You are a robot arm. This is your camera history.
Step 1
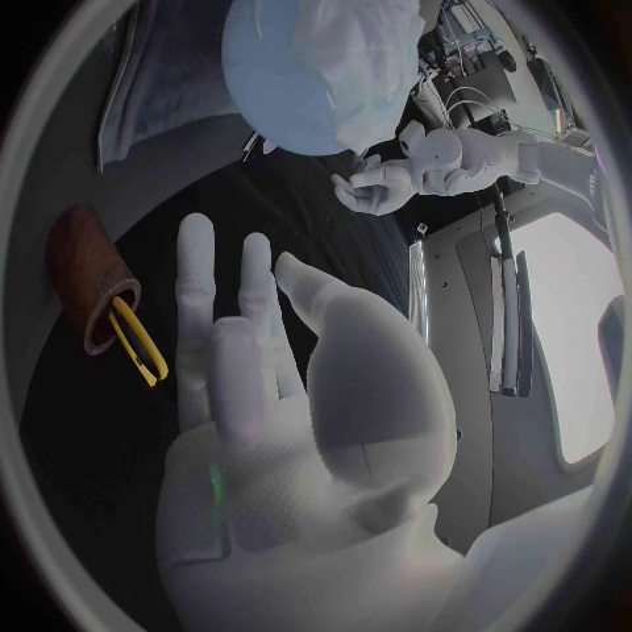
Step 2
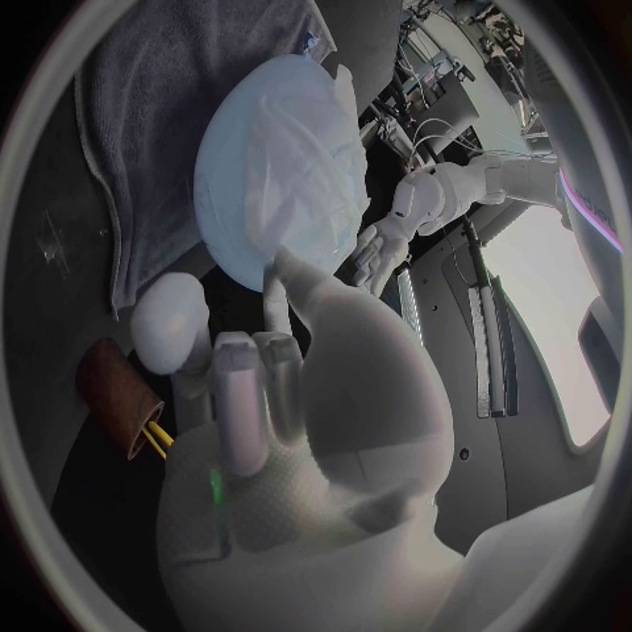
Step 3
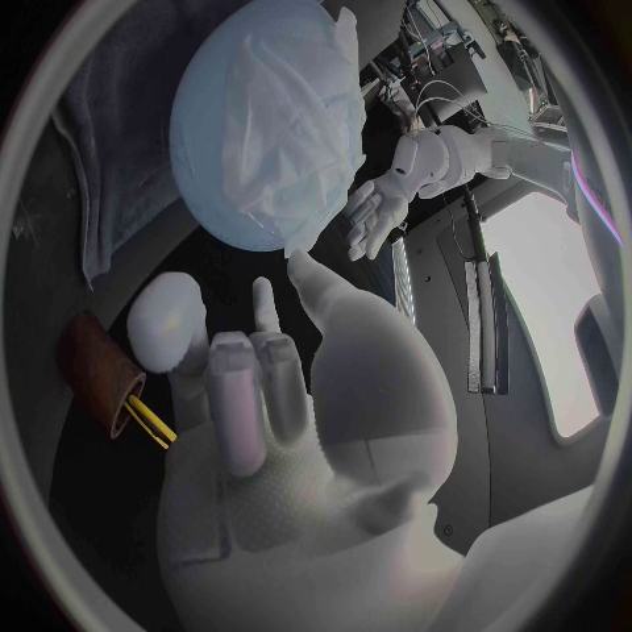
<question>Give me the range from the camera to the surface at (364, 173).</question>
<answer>2.2 m</answer>
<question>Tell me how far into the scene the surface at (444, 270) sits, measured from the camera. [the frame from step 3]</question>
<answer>1.9 m</answer>
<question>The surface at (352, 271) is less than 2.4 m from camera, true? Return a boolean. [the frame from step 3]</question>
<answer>true</answer>
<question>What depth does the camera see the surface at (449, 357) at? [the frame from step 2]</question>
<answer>1.6 m</answer>
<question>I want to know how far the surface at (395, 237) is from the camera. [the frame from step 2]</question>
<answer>0.3 m</answer>
